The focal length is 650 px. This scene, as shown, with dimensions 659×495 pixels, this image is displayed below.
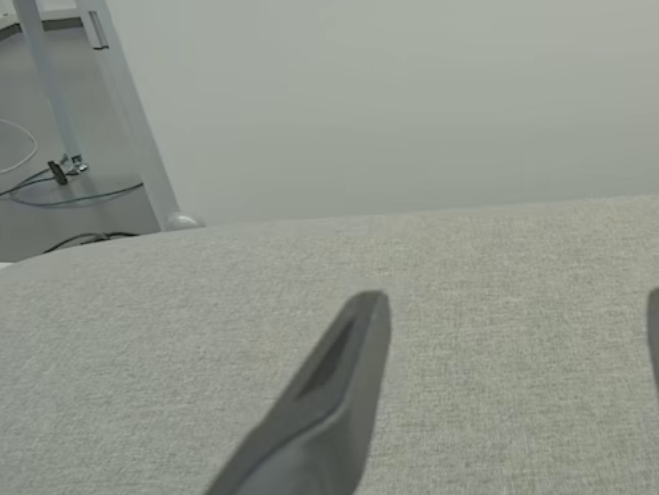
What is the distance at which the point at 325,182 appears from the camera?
2.281ft

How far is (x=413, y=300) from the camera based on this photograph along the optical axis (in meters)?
0.323

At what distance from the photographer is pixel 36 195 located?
157.7 cm

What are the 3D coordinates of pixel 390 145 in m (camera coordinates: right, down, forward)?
(0.062, -0.103, 0.655)

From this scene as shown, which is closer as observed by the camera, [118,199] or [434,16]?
[434,16]

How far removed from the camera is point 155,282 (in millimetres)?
402

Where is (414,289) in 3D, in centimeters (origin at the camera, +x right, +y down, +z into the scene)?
(4.3, 2.2, 33.1)

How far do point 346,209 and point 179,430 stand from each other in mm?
445

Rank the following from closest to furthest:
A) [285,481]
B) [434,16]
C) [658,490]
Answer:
[285,481] → [658,490] → [434,16]

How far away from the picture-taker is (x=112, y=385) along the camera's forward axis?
1.053 ft

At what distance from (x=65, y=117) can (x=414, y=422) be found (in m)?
1.516

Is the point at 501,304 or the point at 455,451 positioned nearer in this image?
the point at 455,451

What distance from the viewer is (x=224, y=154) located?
707 millimetres

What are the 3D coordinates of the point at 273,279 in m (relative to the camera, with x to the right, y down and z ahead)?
(-0.029, 0.018, 0.373)

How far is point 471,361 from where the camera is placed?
0.896ft

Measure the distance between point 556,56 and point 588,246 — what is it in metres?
0.297

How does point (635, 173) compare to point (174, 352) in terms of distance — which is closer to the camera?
point (174, 352)

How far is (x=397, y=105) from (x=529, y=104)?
12.8 centimetres

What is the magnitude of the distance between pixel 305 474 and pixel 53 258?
44.8 cm

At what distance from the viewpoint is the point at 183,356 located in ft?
1.072

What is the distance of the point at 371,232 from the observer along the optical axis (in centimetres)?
40.5

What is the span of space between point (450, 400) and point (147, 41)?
0.520m

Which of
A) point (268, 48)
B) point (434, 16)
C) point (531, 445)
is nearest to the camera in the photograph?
point (531, 445)
